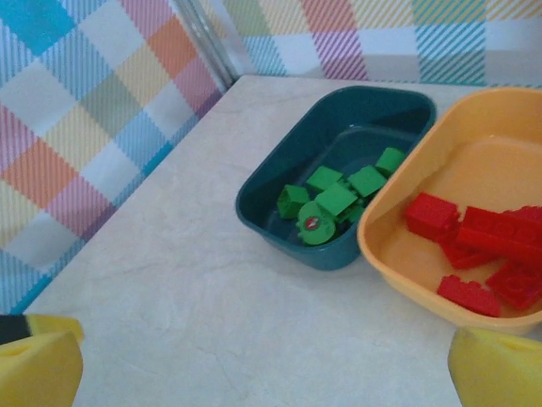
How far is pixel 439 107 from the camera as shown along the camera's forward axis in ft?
1.63

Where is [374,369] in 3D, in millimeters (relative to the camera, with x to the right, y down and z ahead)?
(93, 149, 330)

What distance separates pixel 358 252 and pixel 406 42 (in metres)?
0.33

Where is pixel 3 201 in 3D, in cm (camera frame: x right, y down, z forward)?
(-43.1, -0.4, 57.5)

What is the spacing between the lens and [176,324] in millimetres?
450

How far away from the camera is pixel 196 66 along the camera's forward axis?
2.565 feet

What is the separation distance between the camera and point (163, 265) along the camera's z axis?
0.53 meters

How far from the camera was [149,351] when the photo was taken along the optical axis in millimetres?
441

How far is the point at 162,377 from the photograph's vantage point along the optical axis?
0.41 metres

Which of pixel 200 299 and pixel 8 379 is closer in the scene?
pixel 8 379

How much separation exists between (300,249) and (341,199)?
3.06 inches

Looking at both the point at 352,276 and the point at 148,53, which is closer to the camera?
the point at 352,276

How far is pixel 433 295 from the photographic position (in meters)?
0.28

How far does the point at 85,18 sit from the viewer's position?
23.65 inches

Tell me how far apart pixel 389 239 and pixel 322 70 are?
390 mm

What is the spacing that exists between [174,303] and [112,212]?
33.3 centimetres

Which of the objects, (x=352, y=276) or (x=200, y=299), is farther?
(x=200, y=299)

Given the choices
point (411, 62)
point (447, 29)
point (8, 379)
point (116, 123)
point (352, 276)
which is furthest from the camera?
point (116, 123)

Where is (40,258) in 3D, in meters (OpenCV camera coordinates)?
(-0.411, 0.098, 0.640)

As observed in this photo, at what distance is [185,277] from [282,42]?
45.0 cm

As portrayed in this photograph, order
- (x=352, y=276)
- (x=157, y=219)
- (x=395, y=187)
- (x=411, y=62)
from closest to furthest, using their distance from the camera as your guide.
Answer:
1. (x=395, y=187)
2. (x=352, y=276)
3. (x=411, y=62)
4. (x=157, y=219)

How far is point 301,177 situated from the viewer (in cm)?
51.1

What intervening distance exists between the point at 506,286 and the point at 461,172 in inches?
5.86
